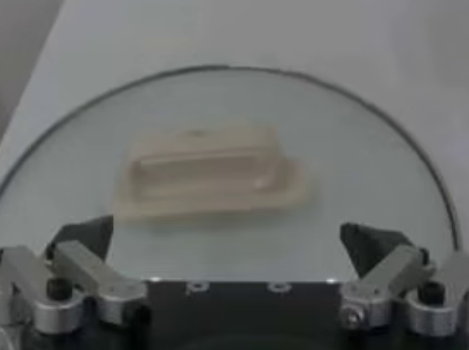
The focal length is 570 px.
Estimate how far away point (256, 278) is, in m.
0.304
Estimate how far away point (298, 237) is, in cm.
32.1
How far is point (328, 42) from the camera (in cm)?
47.0
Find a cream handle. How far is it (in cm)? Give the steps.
Pixel: (208, 170)
Opposite edges: (117, 179), (297, 162)
Size in the image = √((297 − 117)² + (179 − 162)²) = 181 px
Physical size ≈ 10.3 cm
Distance = focal length × physical size / size in the image = 570 × 10.3 / 181 = 32.4 cm
